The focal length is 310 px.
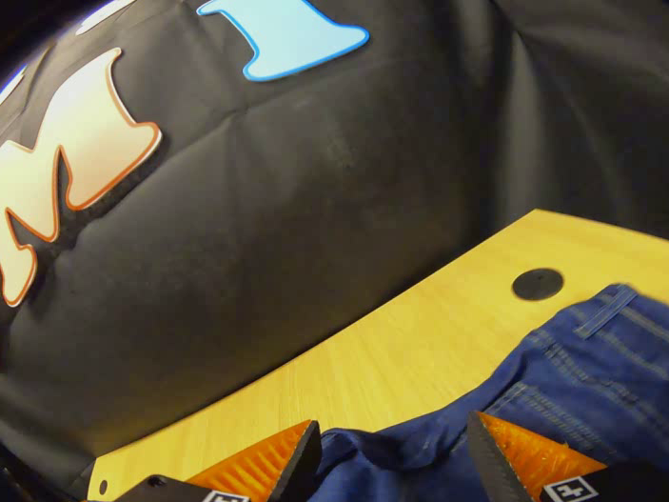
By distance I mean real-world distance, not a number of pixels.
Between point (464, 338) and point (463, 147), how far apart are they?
318 millimetres

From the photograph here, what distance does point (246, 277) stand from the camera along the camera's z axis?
14.05 inches

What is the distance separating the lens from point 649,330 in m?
0.116

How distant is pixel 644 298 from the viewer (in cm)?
13.3

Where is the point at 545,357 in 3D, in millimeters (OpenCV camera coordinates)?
(143, 80, 161)

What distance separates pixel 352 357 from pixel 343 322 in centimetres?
8.0

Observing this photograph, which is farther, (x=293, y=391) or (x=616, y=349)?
(x=293, y=391)

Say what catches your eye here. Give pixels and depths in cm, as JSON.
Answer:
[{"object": "round black cap", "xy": [538, 284], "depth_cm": 27.4}]

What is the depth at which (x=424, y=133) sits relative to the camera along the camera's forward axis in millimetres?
383

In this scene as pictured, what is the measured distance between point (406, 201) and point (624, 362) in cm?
33.2

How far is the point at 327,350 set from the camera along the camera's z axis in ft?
1.229

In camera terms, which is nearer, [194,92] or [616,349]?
[616,349]

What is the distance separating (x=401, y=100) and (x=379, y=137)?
0.233 feet

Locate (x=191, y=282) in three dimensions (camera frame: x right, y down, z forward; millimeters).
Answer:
(-173, 37, 339)

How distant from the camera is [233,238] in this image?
1.131 feet

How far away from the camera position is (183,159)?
312 mm

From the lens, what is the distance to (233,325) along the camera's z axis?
36.4 centimetres

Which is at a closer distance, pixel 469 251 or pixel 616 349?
pixel 616 349
